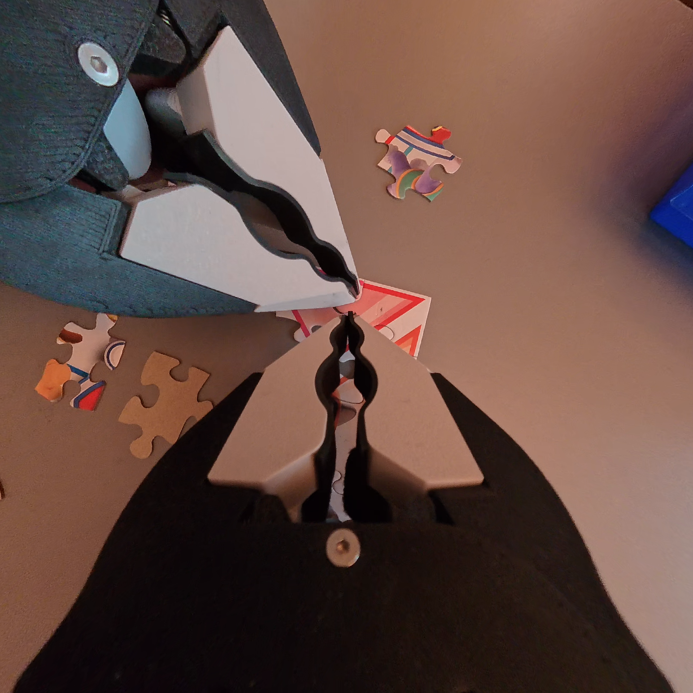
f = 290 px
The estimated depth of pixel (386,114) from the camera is 7 in.
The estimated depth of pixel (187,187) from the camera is 3 in.
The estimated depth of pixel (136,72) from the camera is 3 in.
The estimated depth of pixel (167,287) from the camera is 3 in.
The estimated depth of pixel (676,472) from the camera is 6 in.
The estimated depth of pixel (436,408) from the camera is 3 in.
